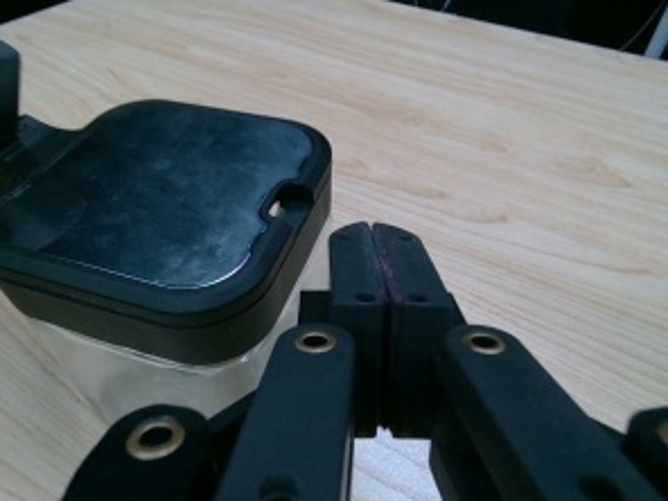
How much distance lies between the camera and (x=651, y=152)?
0.920ft

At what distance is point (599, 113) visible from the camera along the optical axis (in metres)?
0.310

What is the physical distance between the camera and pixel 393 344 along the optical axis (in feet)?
0.250

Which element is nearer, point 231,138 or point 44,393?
point 231,138

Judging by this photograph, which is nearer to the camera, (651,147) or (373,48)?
(651,147)

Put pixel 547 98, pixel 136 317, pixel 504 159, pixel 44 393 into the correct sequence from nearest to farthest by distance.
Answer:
pixel 136 317 → pixel 44 393 → pixel 504 159 → pixel 547 98

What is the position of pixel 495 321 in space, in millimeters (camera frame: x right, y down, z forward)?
(65, 29, 198)

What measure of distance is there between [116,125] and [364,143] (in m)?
0.173

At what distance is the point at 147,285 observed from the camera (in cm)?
9.7

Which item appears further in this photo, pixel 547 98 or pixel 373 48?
pixel 373 48

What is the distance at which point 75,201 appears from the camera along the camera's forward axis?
114 mm

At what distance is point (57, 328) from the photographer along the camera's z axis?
4.51 inches

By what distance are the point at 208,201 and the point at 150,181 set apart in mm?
18

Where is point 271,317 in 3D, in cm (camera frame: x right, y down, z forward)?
(-1.2, 1.3, 9.8)

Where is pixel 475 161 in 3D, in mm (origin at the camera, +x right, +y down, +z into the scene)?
(79, -50, 275)

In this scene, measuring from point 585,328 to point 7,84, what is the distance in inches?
8.17

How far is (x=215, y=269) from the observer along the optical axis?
0.100m

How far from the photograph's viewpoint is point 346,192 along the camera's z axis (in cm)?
25.6

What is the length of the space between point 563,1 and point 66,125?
138.6cm

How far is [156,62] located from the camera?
0.370 meters

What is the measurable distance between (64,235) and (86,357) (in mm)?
28

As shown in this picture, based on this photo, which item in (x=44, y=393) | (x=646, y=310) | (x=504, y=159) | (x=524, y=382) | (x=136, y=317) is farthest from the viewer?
(x=504, y=159)
